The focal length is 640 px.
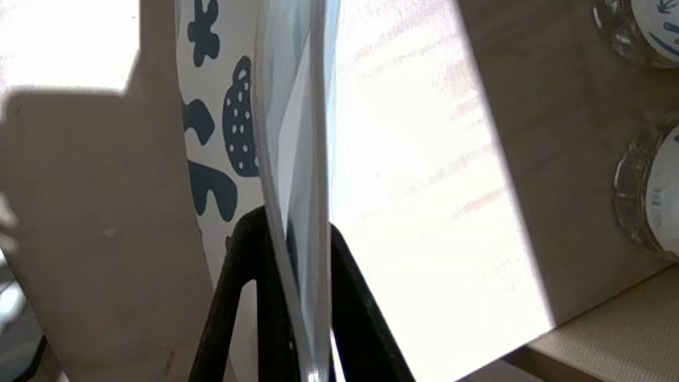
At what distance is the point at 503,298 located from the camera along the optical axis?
11.88 inches

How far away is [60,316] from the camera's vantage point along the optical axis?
9.22 inches

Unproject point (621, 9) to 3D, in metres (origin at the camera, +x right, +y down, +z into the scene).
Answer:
(0.110, -0.072, 0.289)

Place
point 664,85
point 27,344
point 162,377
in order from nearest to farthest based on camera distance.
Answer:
point 162,377 → point 664,85 → point 27,344

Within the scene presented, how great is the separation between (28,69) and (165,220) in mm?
74

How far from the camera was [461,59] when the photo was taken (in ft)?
0.936

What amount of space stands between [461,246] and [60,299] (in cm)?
17.1

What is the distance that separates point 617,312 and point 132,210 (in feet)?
0.730

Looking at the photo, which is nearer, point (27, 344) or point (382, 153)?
point (382, 153)

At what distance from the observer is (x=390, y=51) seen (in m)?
0.272

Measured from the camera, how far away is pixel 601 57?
0.312 m

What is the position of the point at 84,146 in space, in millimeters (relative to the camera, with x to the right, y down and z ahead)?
(-95, -17, 228)

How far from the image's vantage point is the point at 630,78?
318mm

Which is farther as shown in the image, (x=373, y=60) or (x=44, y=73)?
(x=373, y=60)

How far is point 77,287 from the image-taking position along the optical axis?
0.232m

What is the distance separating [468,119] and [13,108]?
18.3 cm

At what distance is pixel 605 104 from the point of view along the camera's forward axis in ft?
1.032

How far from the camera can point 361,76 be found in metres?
0.268

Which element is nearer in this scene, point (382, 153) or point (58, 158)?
point (58, 158)

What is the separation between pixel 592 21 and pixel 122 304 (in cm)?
23.5

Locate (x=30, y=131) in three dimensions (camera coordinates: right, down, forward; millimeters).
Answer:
(-113, -22, 221)

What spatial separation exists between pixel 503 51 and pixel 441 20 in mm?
32

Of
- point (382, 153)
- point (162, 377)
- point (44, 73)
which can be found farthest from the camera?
point (382, 153)
